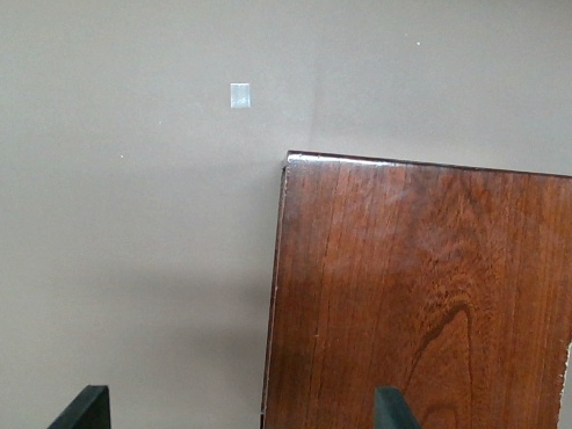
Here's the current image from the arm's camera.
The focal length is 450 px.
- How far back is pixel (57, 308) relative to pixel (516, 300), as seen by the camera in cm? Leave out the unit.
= 18.9
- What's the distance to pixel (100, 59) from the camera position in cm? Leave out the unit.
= 54.7
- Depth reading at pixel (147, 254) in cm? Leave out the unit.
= 56.7
